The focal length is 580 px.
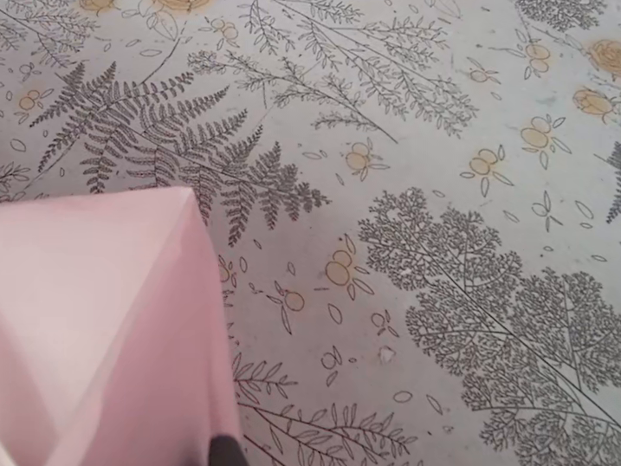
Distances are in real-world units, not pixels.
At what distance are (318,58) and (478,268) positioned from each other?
13.5cm

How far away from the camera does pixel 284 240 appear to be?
11.06 inches

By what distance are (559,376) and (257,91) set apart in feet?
0.596

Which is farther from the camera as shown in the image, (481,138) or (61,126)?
(481,138)

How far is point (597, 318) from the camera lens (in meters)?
0.294

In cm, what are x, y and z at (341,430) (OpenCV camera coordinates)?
(0.8, 7.0, 24.9)

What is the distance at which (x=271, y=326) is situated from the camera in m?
0.262

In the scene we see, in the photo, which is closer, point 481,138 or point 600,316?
point 600,316

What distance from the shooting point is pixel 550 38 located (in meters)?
0.375

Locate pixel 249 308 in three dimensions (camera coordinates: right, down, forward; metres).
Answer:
(-0.029, 0.030, 0.263)

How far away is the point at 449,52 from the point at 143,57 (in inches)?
6.99

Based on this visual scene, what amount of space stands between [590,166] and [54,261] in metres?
0.290

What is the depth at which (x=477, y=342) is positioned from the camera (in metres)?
0.278

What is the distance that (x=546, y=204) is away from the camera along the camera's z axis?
318 millimetres

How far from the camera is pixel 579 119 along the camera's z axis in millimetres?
348

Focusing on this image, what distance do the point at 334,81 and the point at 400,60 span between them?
0.043 meters

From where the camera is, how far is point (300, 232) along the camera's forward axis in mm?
285

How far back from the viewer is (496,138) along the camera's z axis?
0.332m

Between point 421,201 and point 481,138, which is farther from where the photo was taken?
point 481,138

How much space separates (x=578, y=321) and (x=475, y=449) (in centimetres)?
7.5

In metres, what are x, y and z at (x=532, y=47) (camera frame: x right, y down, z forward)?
(0.123, -0.104, 0.368)
